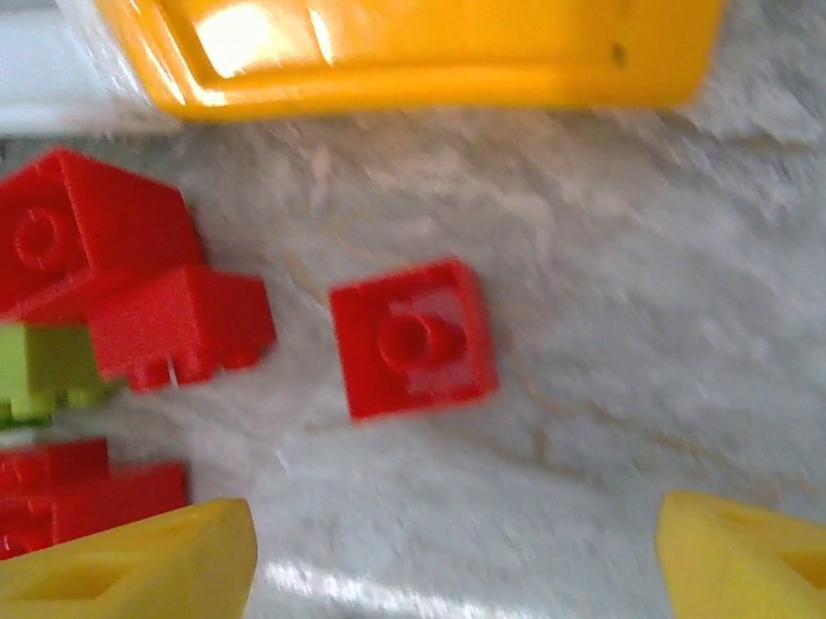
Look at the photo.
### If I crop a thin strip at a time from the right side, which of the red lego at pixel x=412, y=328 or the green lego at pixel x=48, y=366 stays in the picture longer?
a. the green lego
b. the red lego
a

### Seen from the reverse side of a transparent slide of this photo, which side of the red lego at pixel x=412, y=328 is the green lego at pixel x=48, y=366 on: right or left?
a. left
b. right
b

